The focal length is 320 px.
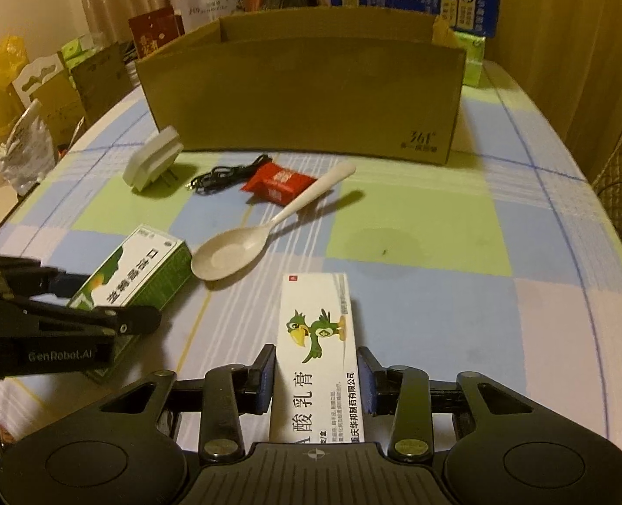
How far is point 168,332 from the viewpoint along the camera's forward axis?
214mm

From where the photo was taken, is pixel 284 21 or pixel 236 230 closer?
pixel 236 230

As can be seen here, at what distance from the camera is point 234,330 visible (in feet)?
0.70

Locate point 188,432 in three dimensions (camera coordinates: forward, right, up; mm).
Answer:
(155, -71, -101)

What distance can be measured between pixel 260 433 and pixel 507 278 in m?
0.21

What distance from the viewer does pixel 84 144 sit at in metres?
0.45

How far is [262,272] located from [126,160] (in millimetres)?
295

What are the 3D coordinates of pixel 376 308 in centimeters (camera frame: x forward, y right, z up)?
(21.5, 4.5, -3.8)

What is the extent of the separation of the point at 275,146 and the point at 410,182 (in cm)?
15.0

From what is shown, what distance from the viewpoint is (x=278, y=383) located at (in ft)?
0.42

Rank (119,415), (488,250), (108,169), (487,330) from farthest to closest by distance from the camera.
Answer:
(108,169)
(488,250)
(487,330)
(119,415)

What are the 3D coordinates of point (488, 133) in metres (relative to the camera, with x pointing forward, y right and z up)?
(0.358, 0.229, 0.159)

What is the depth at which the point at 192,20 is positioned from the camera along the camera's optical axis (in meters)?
0.48

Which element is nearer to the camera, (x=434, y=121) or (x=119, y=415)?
(x=119, y=415)

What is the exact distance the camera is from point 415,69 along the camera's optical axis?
24.1cm

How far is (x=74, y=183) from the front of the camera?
0.37 meters

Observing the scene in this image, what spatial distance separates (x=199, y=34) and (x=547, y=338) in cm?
53.0

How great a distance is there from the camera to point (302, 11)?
37.8 cm

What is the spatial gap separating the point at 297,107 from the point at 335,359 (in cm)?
25.2

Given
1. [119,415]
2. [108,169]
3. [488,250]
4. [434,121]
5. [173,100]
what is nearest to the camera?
[119,415]

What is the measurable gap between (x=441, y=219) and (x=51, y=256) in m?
0.40

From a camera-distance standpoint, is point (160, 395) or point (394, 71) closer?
point (160, 395)

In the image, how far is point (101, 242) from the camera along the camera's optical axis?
0.28 metres
